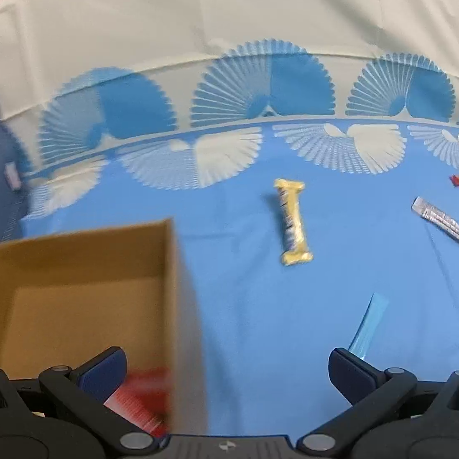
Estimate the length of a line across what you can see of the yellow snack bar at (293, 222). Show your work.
Real size ≈ 11.5 cm
Endpoints: (289, 180), (297, 263)
Size in the image = √((297 − 289)² + (263 − 180)²) = 83 px
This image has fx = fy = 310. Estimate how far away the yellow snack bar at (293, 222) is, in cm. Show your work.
Depth = focal length × real size ÷ size in the image = 310 × 11.5 ÷ 83 = 43.0 cm
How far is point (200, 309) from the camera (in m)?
0.387
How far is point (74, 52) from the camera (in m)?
0.372
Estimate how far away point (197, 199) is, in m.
0.481
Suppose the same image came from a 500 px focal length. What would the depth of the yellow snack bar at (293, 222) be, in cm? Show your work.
Depth = focal length × real size ÷ size in the image = 500 × 11.5 ÷ 83 = 69.3 cm
